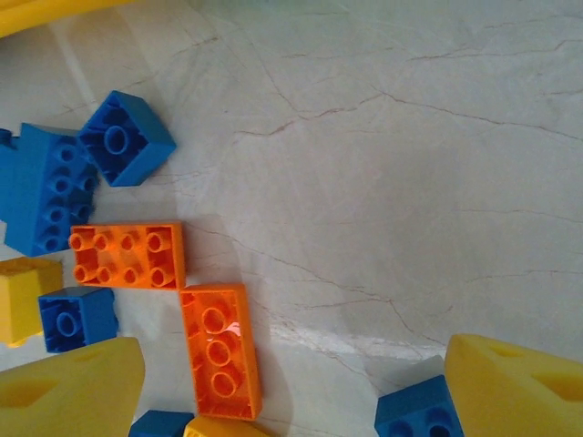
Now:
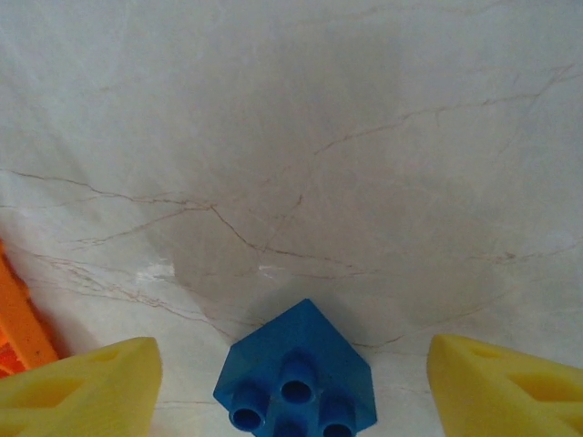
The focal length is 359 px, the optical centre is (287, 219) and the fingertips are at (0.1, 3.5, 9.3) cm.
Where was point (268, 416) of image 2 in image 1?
out of view
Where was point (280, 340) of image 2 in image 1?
[424, 399]
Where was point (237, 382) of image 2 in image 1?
[392, 422]
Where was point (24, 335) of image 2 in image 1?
[249, 358]
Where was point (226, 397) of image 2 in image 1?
[384, 430]
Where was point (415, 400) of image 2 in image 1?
out of view
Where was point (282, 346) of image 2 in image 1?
[427, 403]
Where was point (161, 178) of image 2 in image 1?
[362, 277]
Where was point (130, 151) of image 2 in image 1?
[347, 258]
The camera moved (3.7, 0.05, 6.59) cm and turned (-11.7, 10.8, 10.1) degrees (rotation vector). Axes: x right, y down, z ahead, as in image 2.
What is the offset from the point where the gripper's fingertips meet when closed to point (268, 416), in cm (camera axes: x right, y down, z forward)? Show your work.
Same point in image 1: out of view, so can't triangulate
Estimated depth ~ 9.6 cm
Right of the camera = (x - centre x) * depth / focal length = (268 - 287) * 9.6 / 359 = -0.5 cm
Down from the camera = (y - centre y) * depth / focal length = (416 - 219) * 9.6 / 359 = 5.3 cm
Offset = (right, down, depth) - fingertips = (-0.5, 5.3, 9.6) - (0.1, 3.5, 9.3) = (-0.6, 1.8, 0.3) cm
Is that point where the fingertips would close? maybe
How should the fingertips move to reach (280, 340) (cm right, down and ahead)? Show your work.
Same point in image 1: (424, 399)
Lens distortion: small
Without the rotation = (424, 399) rotated by (11.7, -10.8, -10.1) degrees = (364, 290)
Parallax in x = 364 - 280 = 84 px
Pixels from centre = 364 - 287 = 77 px
Depth = (focal length * move right - pixels from centre * move ahead) / parallax = (359 * 3.7 - 77 * 6.59) / 84 = (1328.3 - 507.43) / 84 = 820.87 / 84 = 9.8 cm
Right of the camera = (x - centre x) * depth / focal length = (280 - 287) * 9.8 / 359 = -0.2 cm
Down from the camera = (y - centre y) * depth / focal length = (340 - 219) * 9.8 / 359 = 3.3 cm
Offset = (right, down, depth) - fingertips = (-0.2, 3.3, 9.8) - (0.1, 3.5, 9.3) = (-0.3, -0.2, 0.5) cm
Is that point where the fingertips would close? maybe
